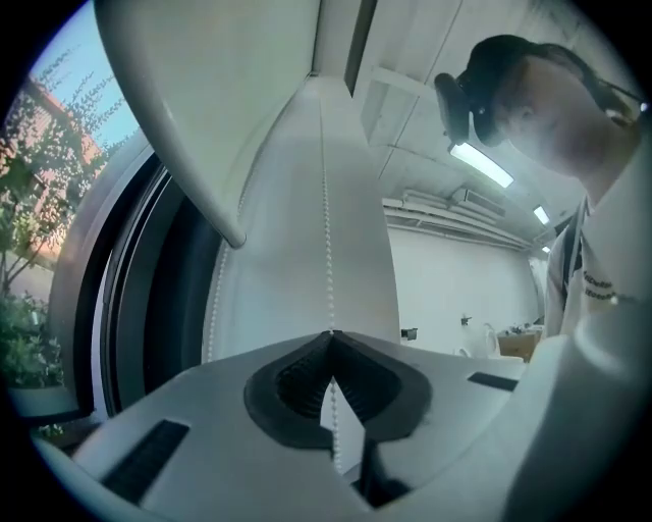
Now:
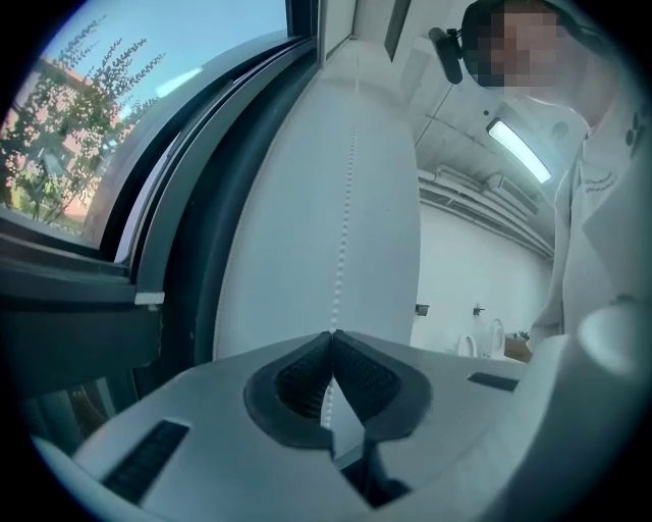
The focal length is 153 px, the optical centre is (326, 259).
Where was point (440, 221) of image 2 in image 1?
[412, 243]
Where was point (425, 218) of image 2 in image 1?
[396, 241]
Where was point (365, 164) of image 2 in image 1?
[331, 287]
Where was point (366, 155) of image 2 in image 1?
[331, 271]
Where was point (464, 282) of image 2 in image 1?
[445, 297]
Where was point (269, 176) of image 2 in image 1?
[219, 319]
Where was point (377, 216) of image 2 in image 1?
hidden
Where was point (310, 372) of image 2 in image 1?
on the gripper
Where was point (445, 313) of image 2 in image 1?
[433, 331]
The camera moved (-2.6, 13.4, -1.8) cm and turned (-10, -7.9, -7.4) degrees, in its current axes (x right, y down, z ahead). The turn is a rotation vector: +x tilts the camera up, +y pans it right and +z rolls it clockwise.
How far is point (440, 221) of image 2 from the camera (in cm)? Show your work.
Same point in image 1: (412, 243)
Lens distortion: too large to triangulate
Depth ≈ 182.0 cm
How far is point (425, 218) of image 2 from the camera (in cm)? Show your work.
Same point in image 1: (396, 241)
Lens distortion: too large to triangulate
Depth ≈ 181.7 cm
